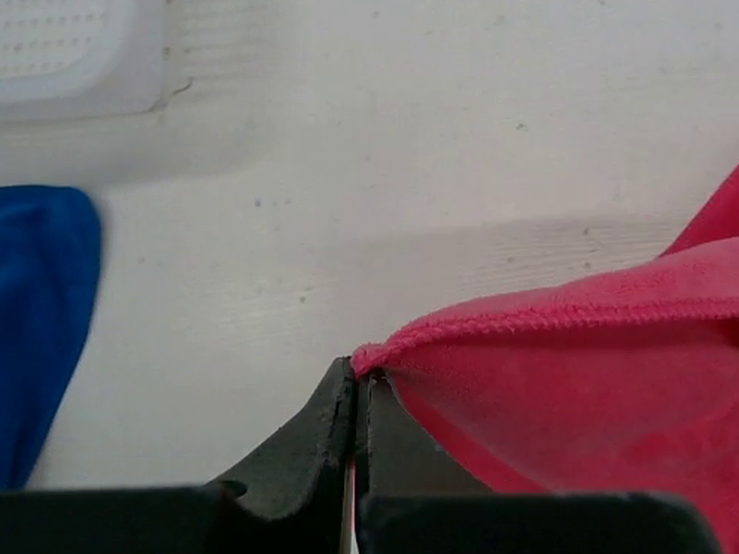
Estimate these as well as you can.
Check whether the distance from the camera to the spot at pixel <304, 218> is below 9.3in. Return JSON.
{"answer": false}
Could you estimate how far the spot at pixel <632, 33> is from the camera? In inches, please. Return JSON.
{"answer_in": 12.8}
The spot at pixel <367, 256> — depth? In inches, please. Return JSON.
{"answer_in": 13.0}
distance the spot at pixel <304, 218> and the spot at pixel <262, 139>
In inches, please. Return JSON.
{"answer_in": 2.2}
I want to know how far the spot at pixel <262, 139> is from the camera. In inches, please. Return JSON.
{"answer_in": 13.8}
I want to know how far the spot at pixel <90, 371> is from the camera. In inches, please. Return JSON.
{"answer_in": 13.6}
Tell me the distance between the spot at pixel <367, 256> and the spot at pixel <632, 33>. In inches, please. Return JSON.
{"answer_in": 7.9}
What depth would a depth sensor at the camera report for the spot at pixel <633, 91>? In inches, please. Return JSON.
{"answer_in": 12.6}
